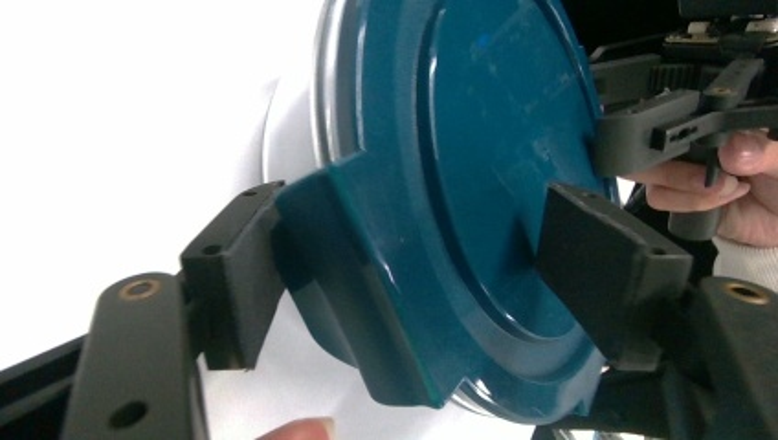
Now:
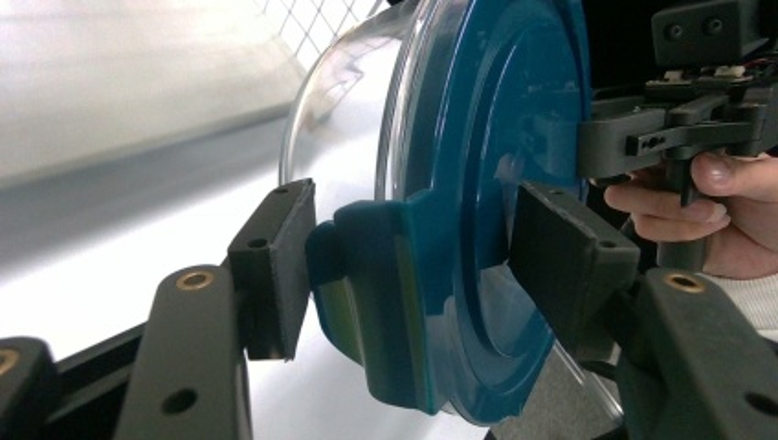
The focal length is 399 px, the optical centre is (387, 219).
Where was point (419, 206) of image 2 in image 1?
moved
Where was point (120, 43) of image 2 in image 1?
out of view
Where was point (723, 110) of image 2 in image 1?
moved
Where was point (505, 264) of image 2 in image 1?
moved
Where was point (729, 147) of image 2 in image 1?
moved
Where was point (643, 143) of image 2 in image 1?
moved
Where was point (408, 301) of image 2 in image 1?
moved
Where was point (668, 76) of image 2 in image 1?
moved
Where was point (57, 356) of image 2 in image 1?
out of view
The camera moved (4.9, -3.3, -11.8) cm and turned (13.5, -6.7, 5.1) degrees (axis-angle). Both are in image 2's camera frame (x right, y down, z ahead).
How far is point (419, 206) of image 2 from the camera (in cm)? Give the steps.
Match in image 1: it moved, so can't triangulate
Estimated depth ≈ 8.2 cm
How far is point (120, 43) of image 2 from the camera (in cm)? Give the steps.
Match in image 1: out of view, so can't triangulate
Estimated depth ≈ 27.3 cm
